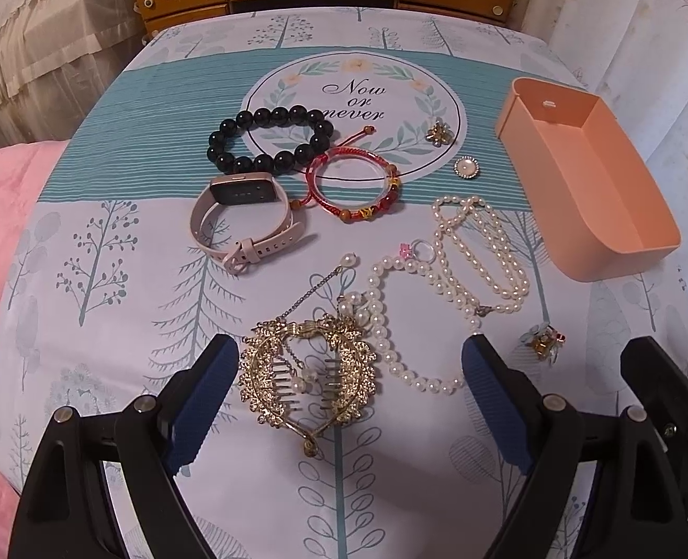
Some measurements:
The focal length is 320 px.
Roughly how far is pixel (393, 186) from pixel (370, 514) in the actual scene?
Around 8.0 in
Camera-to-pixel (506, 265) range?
Around 7.5 in
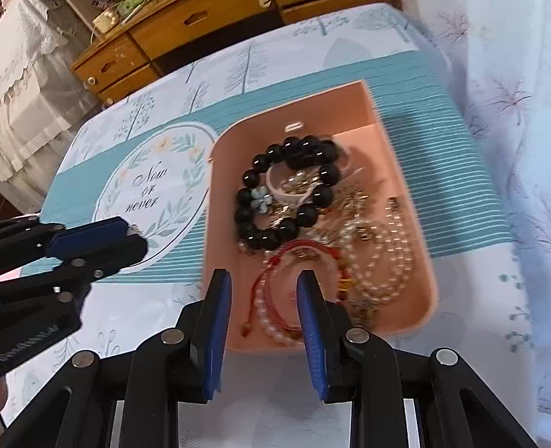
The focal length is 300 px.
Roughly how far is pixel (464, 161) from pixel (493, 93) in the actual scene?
Around 11.3 in
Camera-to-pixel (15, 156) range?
Around 46.4 in
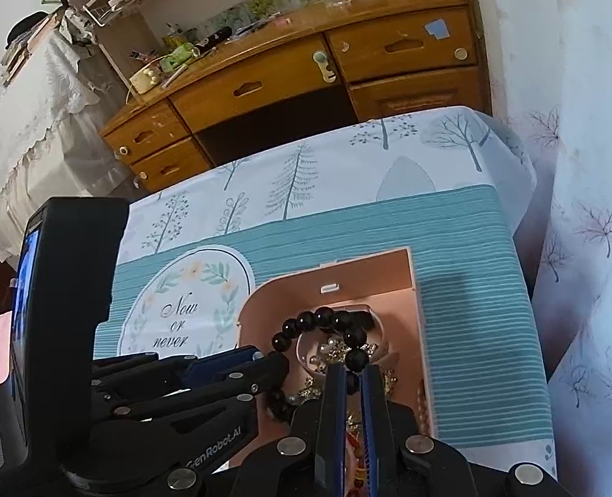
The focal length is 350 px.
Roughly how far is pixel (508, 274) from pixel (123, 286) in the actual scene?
Around 18.8 in
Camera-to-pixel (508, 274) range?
Around 9.4 in
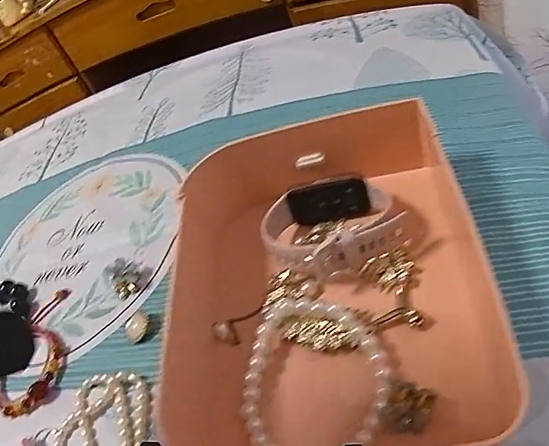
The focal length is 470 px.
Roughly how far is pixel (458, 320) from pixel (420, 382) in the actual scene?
Around 1.4 in
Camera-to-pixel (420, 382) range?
Around 7.1 in
